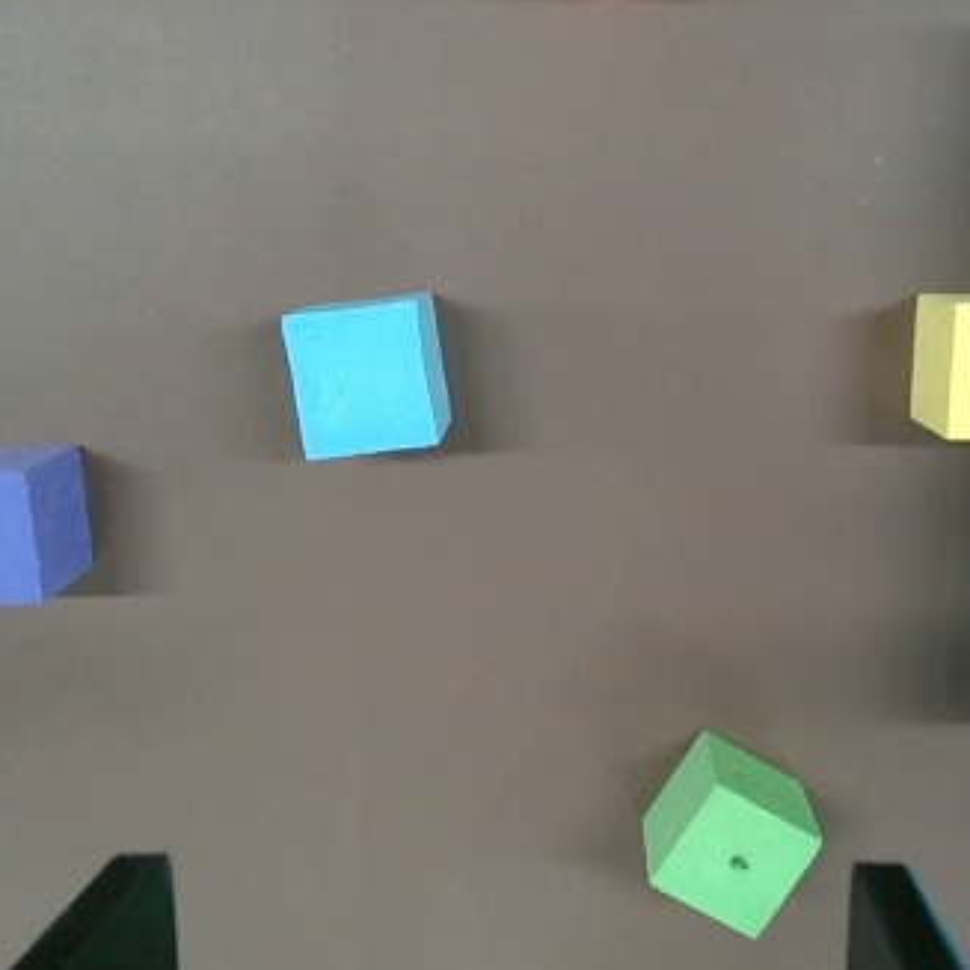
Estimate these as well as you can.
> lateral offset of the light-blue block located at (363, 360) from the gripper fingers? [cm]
8.5 centimeters to the left
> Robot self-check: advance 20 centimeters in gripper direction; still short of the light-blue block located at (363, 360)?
yep
